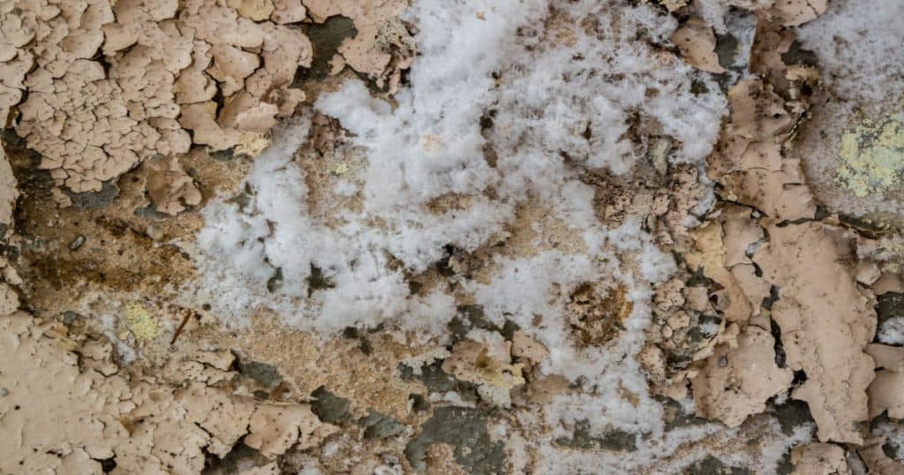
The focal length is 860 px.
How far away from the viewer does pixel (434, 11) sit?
372 millimeters
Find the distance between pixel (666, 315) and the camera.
382 millimeters
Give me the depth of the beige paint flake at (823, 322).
380 millimeters
